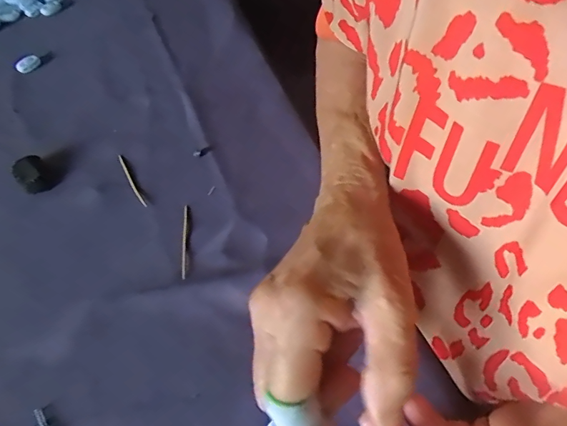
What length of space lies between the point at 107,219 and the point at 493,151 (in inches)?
10.29

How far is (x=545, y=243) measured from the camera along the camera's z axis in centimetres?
17.6

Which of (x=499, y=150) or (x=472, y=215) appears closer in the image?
(x=499, y=150)

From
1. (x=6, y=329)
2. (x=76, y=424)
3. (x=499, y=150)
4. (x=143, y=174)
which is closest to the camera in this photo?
(x=499, y=150)

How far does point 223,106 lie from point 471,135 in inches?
9.94

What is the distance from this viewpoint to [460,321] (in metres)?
0.241

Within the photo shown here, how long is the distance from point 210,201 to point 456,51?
20.9cm

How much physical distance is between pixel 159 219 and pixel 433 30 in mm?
224

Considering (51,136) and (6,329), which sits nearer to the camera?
(6,329)

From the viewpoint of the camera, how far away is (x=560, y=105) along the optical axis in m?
0.152

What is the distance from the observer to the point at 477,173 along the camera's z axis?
0.625ft

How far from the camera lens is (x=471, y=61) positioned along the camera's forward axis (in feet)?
0.541

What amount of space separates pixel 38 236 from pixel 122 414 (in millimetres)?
149

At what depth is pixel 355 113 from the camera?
0.264 m

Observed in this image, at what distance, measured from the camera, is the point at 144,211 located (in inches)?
12.73

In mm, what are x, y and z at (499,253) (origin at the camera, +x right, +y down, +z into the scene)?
(104, 19, 208)

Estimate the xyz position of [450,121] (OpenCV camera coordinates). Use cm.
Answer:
(7.3, -4.0, 18.6)

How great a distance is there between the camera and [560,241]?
168 millimetres

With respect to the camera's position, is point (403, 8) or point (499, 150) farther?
point (403, 8)

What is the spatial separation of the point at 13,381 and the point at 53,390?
0.027 m

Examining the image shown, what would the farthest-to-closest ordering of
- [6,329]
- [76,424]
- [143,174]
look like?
[143,174] > [6,329] > [76,424]

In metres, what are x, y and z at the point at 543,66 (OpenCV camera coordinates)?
(0.090, -0.051, 0.146)

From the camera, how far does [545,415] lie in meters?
0.188
